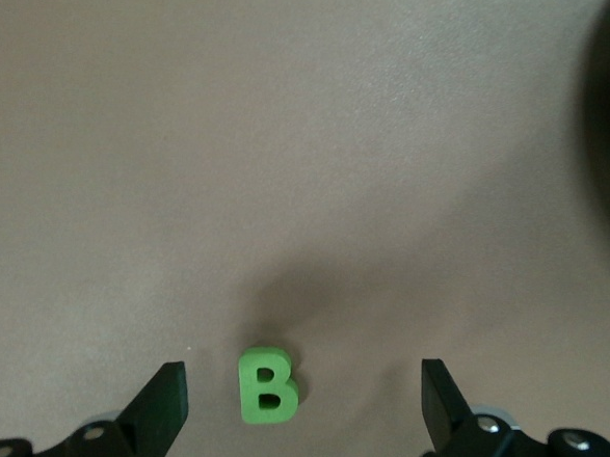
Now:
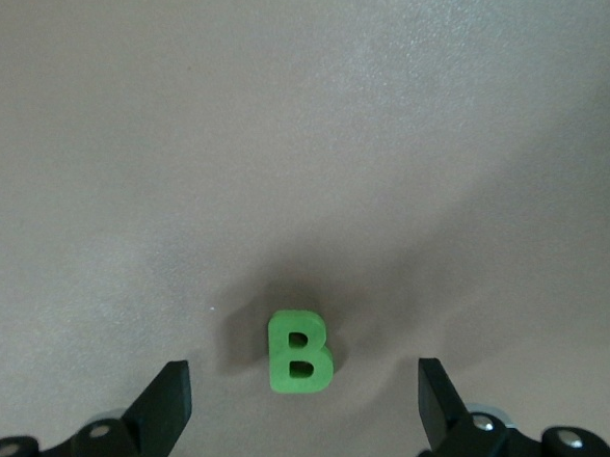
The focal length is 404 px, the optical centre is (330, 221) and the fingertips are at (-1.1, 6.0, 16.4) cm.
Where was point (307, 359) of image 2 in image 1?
[274, 391]
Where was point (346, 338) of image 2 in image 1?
[310, 370]
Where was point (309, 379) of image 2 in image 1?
[276, 410]
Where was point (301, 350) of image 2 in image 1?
[269, 384]
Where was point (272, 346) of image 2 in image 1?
[242, 381]
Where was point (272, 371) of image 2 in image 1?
[243, 404]
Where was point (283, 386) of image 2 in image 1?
[254, 418]
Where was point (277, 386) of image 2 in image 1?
[249, 418]
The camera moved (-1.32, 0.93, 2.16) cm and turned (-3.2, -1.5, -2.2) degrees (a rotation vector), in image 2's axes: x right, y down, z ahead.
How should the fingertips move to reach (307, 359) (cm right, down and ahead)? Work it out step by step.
In image 1: (274, 391)
Lens distortion: small
With the camera's turn undone = (274, 391) rotated by (3.2, 1.5, 2.2) degrees = (280, 363)
Disparity in x = 280 - 307 = -27 px
Pixels from centre = 280 - 330 = -50 px
Depth = (focal length · move right - pixels from centre · move ahead) / disparity = (404 · (-1.32) - (-50) · 2.16) / (-27) = (-533.28 - (-108)) / (-27) = -425.28 / (-27) = 15.8 cm
Right of the camera = (x - centre x) · depth / focal length = (307 - 330) · 15.8 / 404 = -0.9 cm
Down from the camera = (y - centre y) · depth / focal length = (359 - 221) · 15.8 / 404 = 5.4 cm
Offset = (right, down, depth) - fingertips = (-0.9, 5.4, 15.8) - (-1.1, 6.0, 16.4) = (0.2, -0.6, -0.6) cm
Is that point where the fingertips would close? yes
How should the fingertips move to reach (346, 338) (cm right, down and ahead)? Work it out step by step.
In image 1: (310, 370)
Lens distortion: small
With the camera's turn undone = (310, 370) rotated by (3.2, 1.5, 2.2) degrees = (316, 344)
Disparity in x = 316 - 346 = -30 px
Pixels from centre = 316 - 330 = -14 px
Depth = (focal length · move right - pixels from centre · move ahead) / disparity = (404 · (-1.32) - (-14) · 2.16) / (-30) = (-533.28 - (-30.24)) / (-30) = -503.04 / (-30) = 16.8 cm
Right of the camera = (x - centre x) · depth / focal length = (346 - 330) · 16.8 / 404 = 0.7 cm
Down from the camera = (y - centre y) · depth / focal length = (338 - 221) · 16.8 / 404 = 4.9 cm
Offset = (right, down, depth) - fingertips = (0.7, 4.9, 16.8) - (-1.1, 6.0, 16.4) = (1.8, -1.1, 0.4) cm
Is that point where the fingertips would close? maybe
